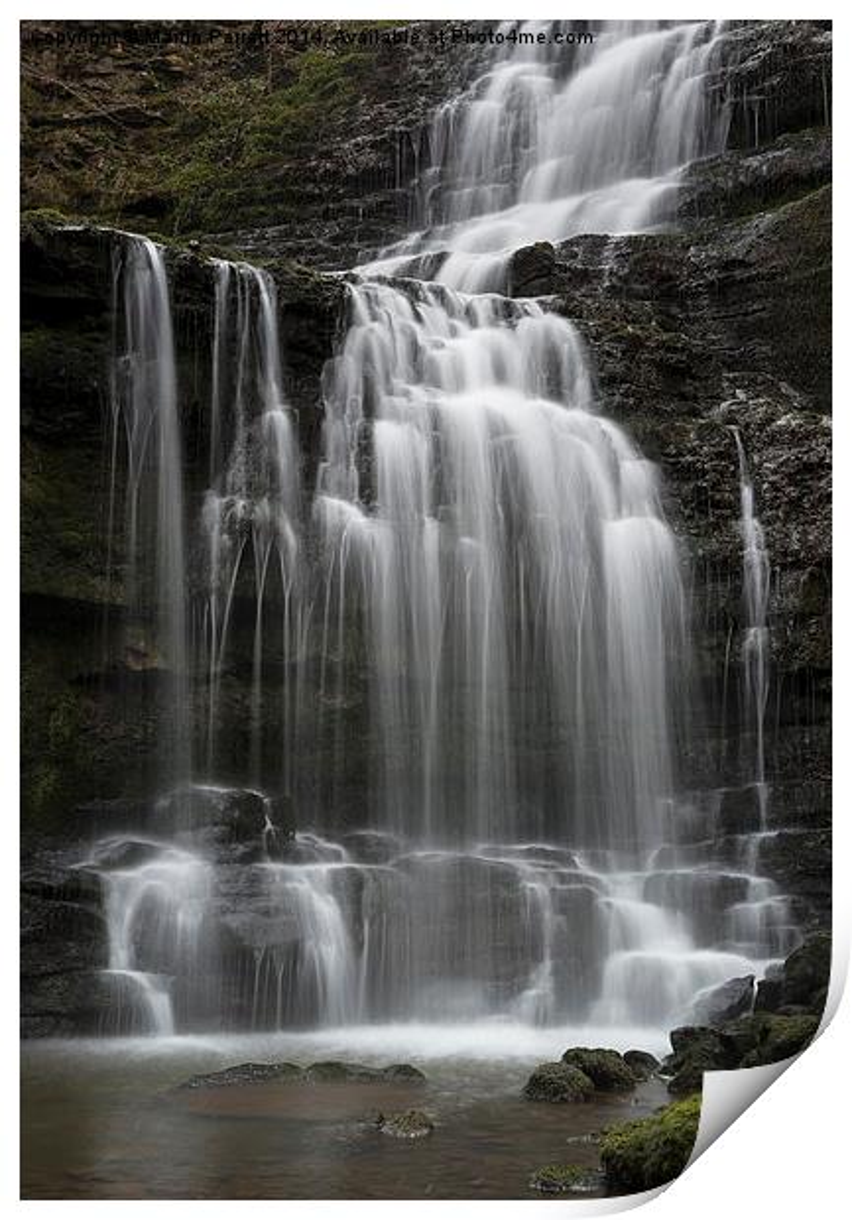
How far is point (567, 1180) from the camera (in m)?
6.316
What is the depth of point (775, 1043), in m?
6.934
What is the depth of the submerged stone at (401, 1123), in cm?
651.2
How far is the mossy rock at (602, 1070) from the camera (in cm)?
694.5
